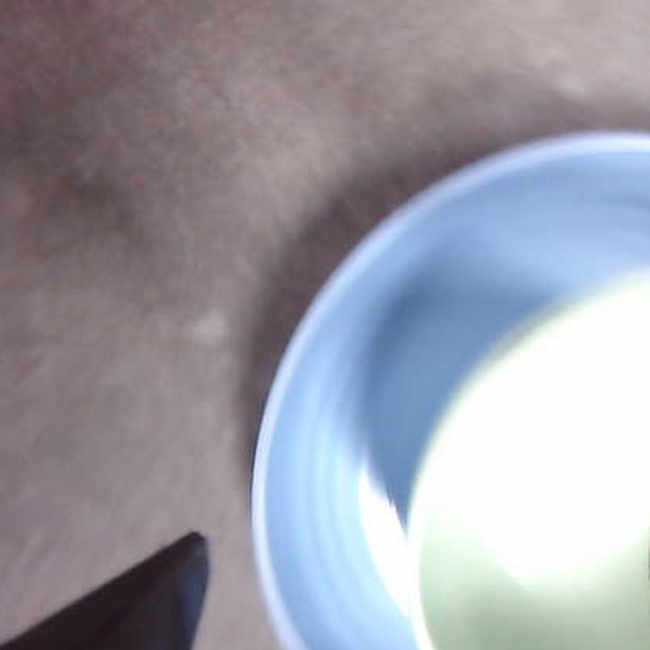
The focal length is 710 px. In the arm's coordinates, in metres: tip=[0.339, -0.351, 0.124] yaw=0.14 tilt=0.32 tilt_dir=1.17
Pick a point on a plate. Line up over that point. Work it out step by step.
Plate: pixel (376, 361)
Spot straight below the gripper: (386, 450)
Gap right in the image ≈ -0.003 m
Gap up in the image ≈ 0.027 m
Image right, in the arm's axes = (cos(yaw), sin(yaw)) = (cos(0.14), sin(0.14)) = (0.990, 0.140)
Image up, in the arm's axes = (-sin(yaw), cos(yaw)) = (-0.140, 0.990)
Move = gap right × image right + gap up × image up = -0.003 × (0.990, 0.140) + 0.027 × (-0.140, 0.990) = (-0.007, 0.026) m
Target = tip + move = (0.339, -0.351) + (-0.007, 0.026) = (0.332, -0.325) m
Distance to move = √((-0.007)² + 0.026²) = 0.027 m
Lined up to begin with (within 0.02 m)? 0.027 ≥ 0.02, so no
